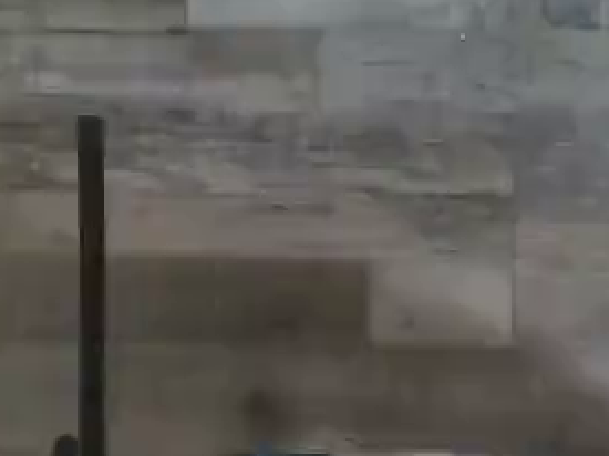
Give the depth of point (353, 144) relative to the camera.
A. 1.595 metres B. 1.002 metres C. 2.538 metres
B.
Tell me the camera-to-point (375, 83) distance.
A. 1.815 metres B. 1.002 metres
B.
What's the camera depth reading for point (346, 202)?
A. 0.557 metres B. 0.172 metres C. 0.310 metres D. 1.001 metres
D.
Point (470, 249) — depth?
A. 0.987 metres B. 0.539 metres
A.
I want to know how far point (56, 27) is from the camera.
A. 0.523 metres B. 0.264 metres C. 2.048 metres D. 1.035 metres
D.
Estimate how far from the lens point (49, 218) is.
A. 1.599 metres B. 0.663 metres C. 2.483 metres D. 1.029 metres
D.
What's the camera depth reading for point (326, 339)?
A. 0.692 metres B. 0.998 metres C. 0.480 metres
B.
